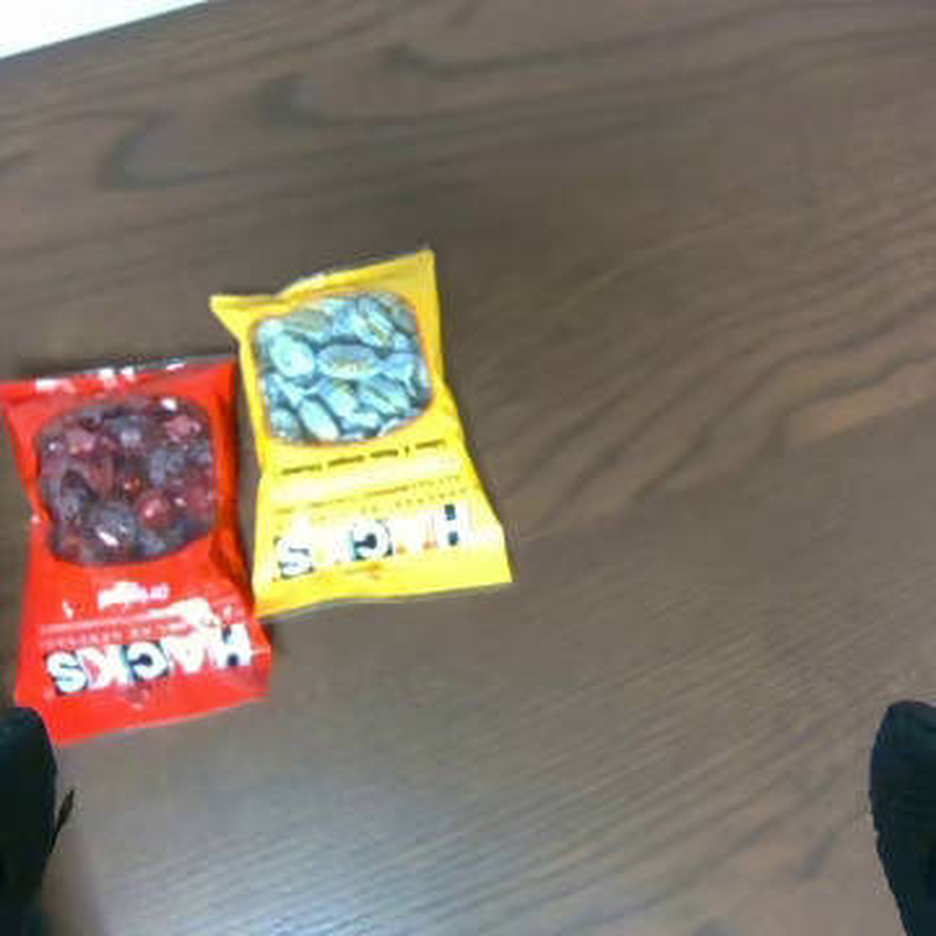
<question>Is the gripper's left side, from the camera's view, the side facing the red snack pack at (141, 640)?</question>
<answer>Yes.</answer>
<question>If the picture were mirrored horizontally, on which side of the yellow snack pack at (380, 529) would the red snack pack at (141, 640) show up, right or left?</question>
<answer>Right.</answer>
